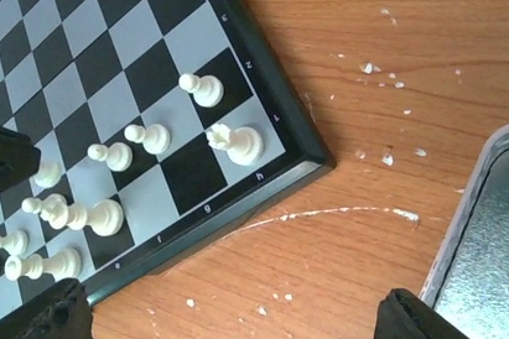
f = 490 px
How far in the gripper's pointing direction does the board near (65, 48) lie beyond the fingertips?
23.1 centimeters.
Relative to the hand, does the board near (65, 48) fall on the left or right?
For the board near (65, 48), it's left.
